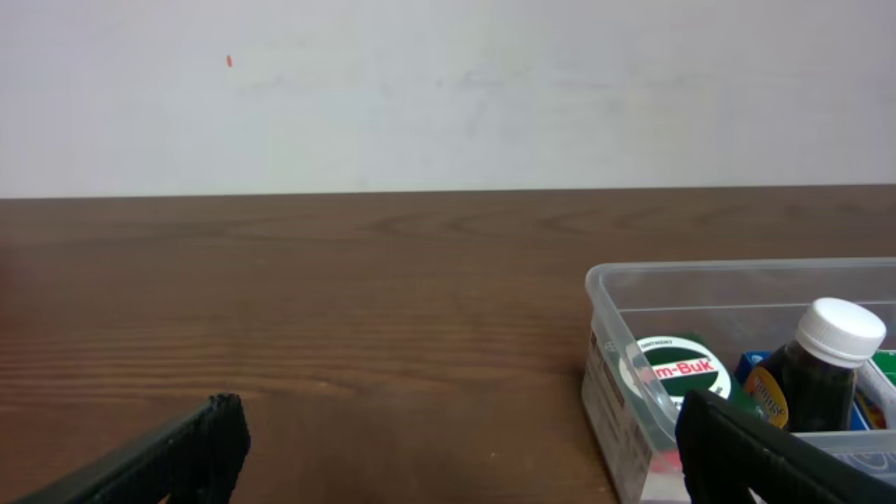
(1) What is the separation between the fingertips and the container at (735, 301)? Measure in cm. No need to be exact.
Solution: 28 centimeters
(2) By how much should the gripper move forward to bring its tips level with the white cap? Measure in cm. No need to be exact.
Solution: 10 centimeters
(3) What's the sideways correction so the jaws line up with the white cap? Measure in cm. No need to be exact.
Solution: Right by 18 centimeters
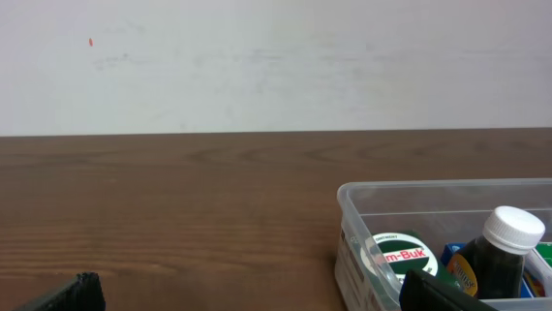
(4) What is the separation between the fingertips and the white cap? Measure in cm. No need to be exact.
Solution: 21 centimeters
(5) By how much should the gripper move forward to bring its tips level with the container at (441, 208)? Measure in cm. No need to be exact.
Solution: 18 centimeters
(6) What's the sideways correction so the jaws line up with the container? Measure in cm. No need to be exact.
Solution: Right by 19 centimeters
